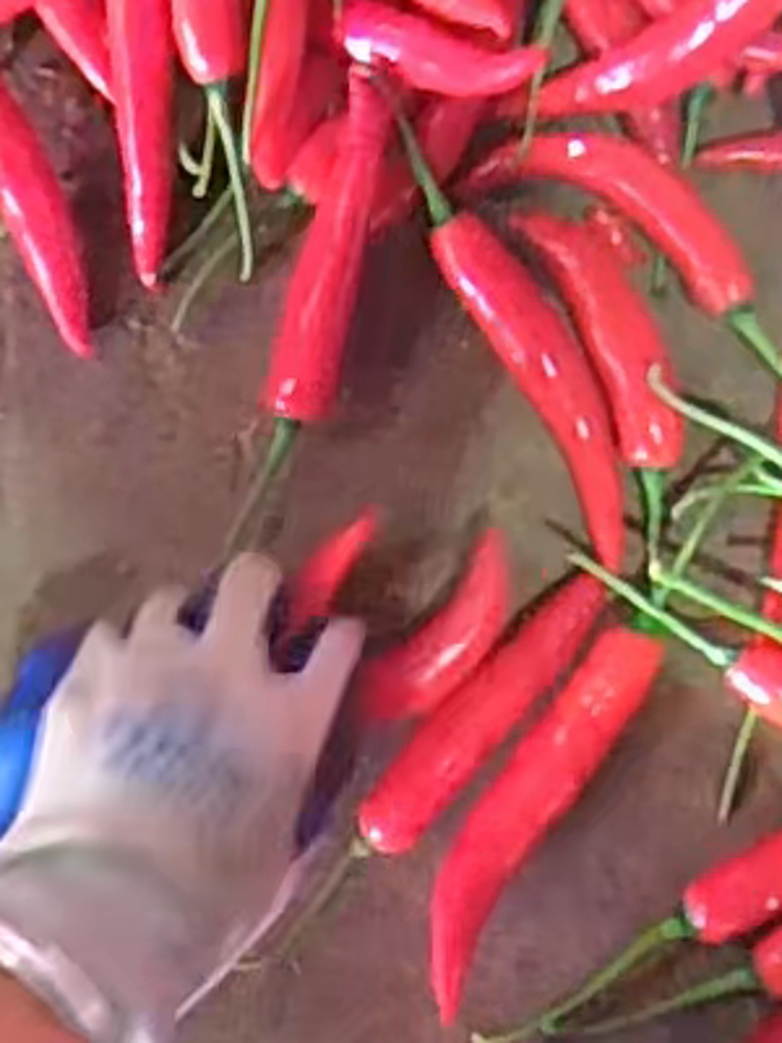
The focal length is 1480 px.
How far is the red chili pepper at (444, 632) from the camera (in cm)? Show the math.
Edges: (507, 552), (363, 712)
Real size ≈ 6.8 cm
Size in pixels = sqrt((507 - 363)^2 + (712 - 552)^2) = 215 px
Distance = focal length * real size / size in pixels = 1480 * 6.8 / 215 = 46.8 cm
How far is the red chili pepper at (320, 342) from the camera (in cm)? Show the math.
Edges: (375, 67), (258, 545)
Real size ≈ 15.8 cm
Size in pixels = sqrt((375 - 258)^2 + (545 - 67)^2) = 492 px
Distance = focal length * real size / size in pixels = 1480 * 15.8 / 492 = 47.5 cm
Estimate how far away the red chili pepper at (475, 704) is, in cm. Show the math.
Edges: (595, 580), (365, 846)
Real size ≈ 11.2 cm
Size in pixels = sqrt((595 - 365)^2 + (846 - 580)^2) = 352 px
Distance = focal length * real size / size in pixels = 1480 * 11.2 / 352 = 47.1 cm
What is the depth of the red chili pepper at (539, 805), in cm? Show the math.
Edges: (651, 636), (434, 1003)
Real size ≈ 13.6 cm
Size in pixels = sqrt((651 - 434)^2 + (1003 - 636)^2) = 426 px
Distance = focal length * real size / size in pixels = 1480 * 13.6 / 426 = 47.2 cm
